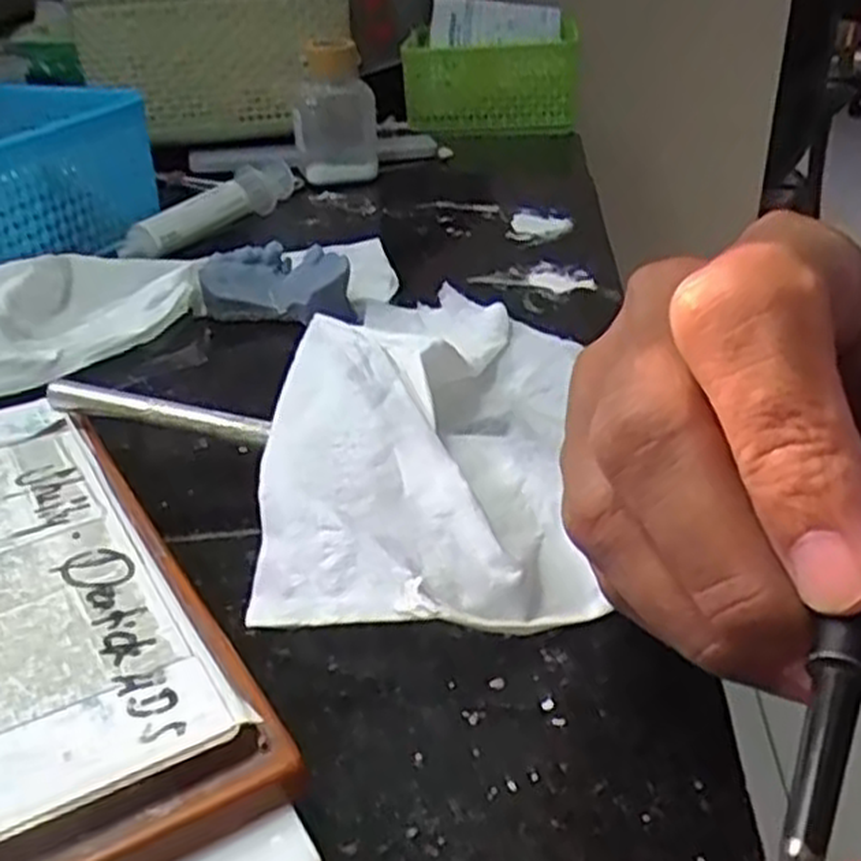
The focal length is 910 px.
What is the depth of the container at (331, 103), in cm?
50.5
